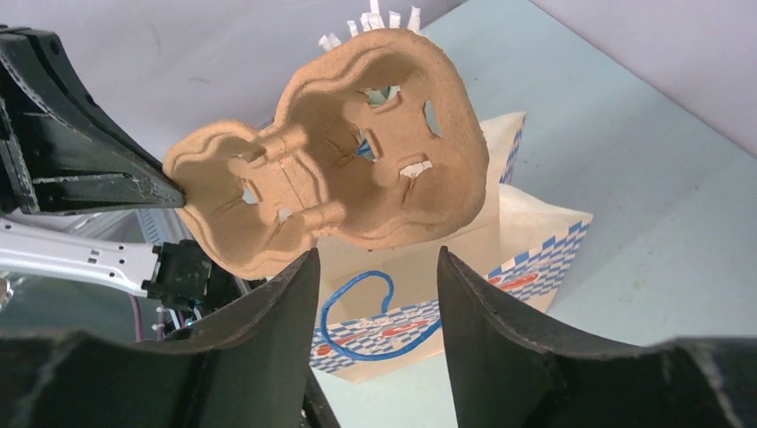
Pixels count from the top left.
| the bag located at 519,242 approach-axis distance ahead of gripper | 8.4 centimeters |
| the bag located at 519,242 left/right of gripper | right |
